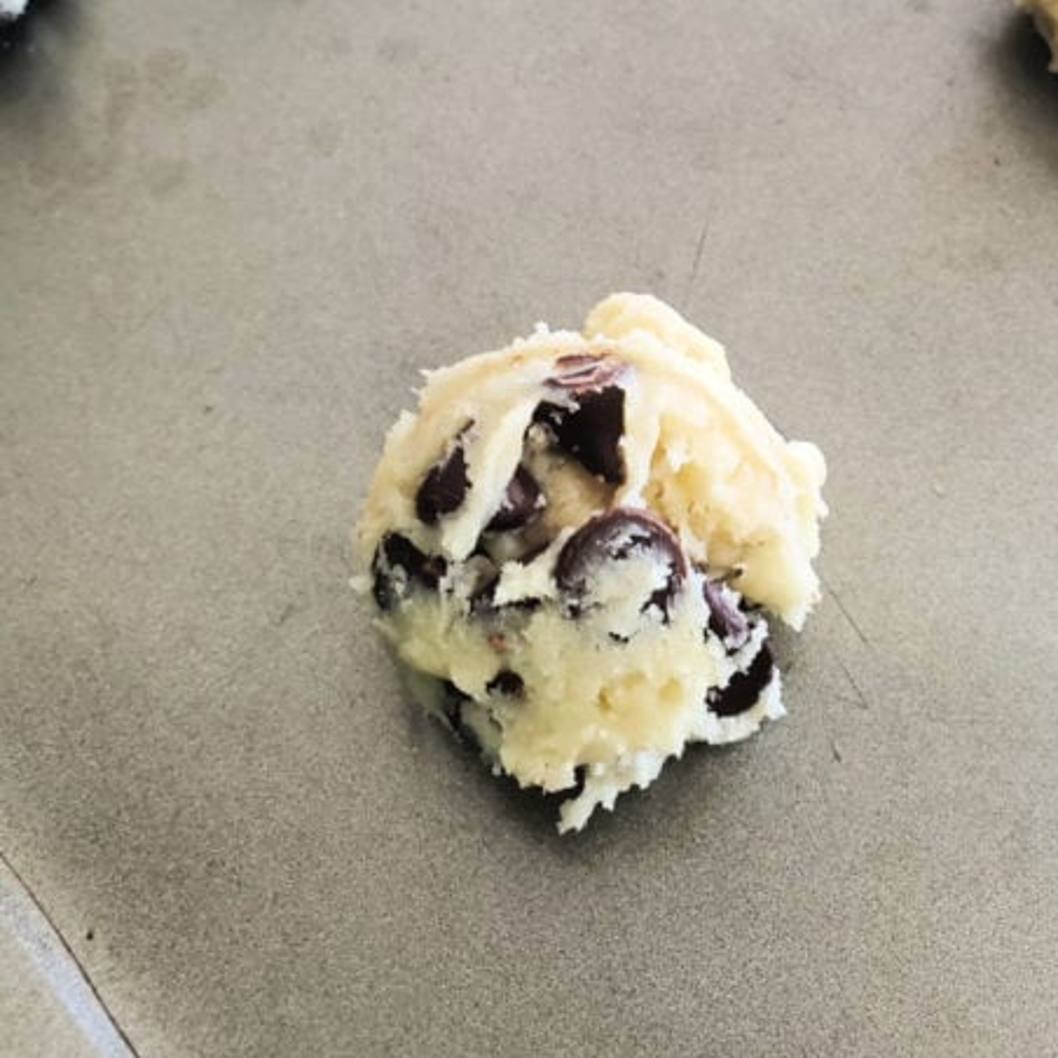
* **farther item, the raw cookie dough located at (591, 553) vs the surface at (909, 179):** The surface at (909, 179)
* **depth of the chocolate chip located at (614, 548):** 19.4 centimetres
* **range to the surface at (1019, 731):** 21.2 centimetres
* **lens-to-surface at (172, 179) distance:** 24.5 centimetres
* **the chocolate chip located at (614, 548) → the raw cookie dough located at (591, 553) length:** 0.2 centimetres
